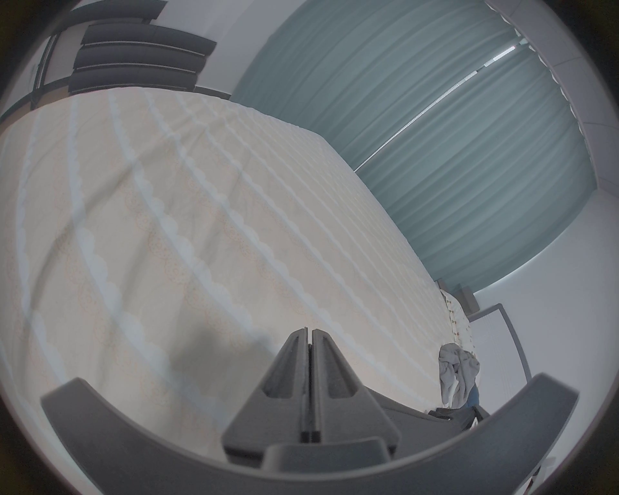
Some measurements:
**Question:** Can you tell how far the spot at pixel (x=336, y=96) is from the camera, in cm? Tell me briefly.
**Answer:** About 111.6cm from the camera.

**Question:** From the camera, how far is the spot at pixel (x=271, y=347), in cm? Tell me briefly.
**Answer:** Its depth is about 14.8cm.

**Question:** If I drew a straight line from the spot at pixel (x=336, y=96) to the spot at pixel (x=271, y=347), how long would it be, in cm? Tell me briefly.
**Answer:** Straight line: 172.3cm.

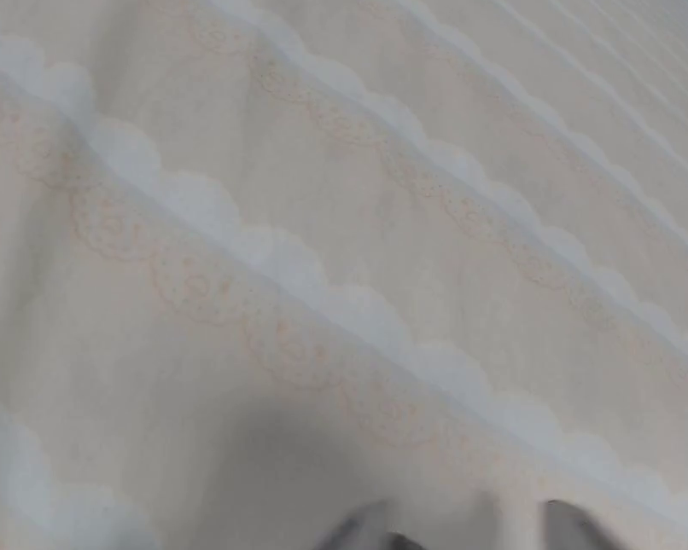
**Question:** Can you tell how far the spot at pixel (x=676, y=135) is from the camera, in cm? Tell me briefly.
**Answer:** About 25.6cm from the camera.

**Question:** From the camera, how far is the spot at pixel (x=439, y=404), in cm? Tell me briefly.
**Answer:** Its depth is about 11.8cm.

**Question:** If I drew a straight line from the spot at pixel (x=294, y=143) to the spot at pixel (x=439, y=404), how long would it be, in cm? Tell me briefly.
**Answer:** Straight line: 9.3cm.

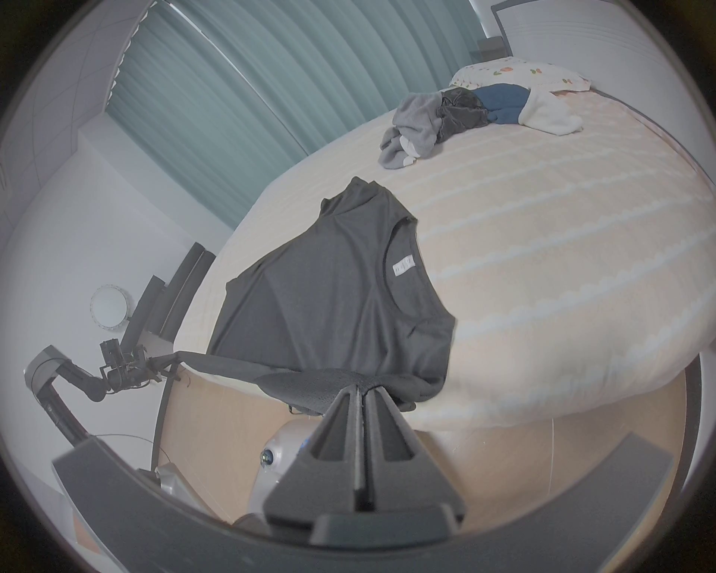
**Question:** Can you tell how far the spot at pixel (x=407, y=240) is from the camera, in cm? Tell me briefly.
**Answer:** About 27.9cm from the camera.

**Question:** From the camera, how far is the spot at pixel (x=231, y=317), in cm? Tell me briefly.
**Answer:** Its depth is about 45.3cm.

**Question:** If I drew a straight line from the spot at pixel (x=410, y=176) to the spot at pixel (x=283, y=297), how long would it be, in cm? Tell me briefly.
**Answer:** Straight line: 37.1cm.

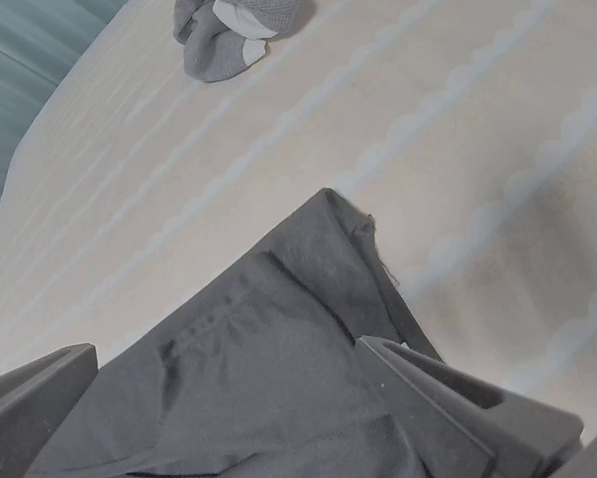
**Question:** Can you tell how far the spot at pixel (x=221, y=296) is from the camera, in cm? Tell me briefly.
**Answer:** About 20.0cm from the camera.

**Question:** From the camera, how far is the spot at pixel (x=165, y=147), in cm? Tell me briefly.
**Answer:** Its depth is about 29.2cm.

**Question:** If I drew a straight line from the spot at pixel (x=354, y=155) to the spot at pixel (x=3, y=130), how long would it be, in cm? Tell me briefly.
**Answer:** Straight line: 201.5cm.

